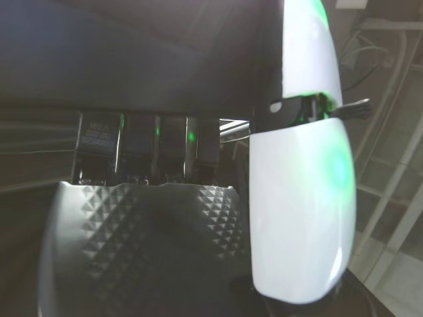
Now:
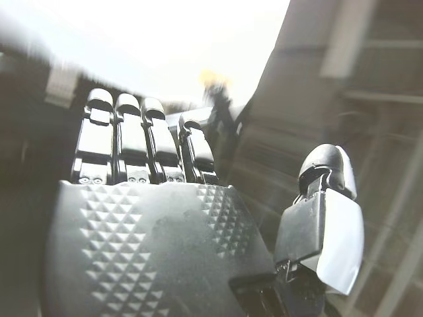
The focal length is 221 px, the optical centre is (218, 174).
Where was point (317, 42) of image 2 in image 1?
out of view
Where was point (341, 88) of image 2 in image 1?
[357, 19]
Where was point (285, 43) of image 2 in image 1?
out of view
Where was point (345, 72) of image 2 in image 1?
[361, 0]
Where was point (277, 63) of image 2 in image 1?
out of view
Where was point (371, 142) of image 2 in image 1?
[389, 78]
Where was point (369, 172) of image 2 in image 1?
[386, 110]
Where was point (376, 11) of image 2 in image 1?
out of view
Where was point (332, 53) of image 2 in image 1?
out of view
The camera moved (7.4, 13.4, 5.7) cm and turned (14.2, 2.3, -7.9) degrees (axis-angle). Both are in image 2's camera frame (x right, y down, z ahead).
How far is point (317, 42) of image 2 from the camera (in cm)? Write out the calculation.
Match in image 1: out of view, so can't triangulate
Depth by eye ≈ 187.0 cm
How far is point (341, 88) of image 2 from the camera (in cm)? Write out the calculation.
Match in image 1: (357, 19)
Lens distortion: too large to triangulate
Depth by eye ≈ 185.4 cm
